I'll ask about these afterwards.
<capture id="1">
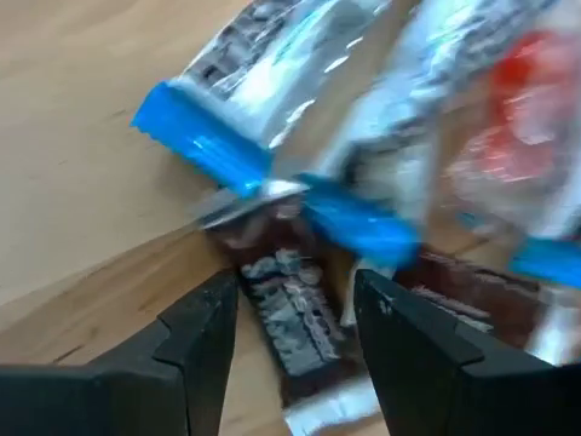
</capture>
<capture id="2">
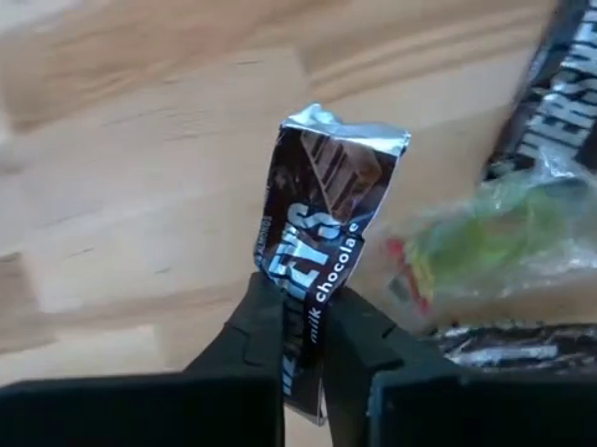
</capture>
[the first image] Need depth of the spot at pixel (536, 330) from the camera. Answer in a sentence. The camera is 131 millimeters from the spot at pixel (536, 330).
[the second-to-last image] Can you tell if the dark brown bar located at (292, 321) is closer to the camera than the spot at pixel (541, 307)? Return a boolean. True
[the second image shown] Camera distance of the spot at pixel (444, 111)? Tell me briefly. Roughly 133 millimeters from the viewpoint.
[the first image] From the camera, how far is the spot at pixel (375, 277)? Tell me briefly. 99 millimeters from the camera.
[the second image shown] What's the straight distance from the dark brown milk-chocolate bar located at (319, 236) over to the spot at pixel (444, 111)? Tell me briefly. Approximately 70 millimeters.
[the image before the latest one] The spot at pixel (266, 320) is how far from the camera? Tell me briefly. About 104 millimeters.
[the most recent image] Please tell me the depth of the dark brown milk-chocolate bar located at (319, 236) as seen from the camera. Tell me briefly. About 92 millimeters from the camera.
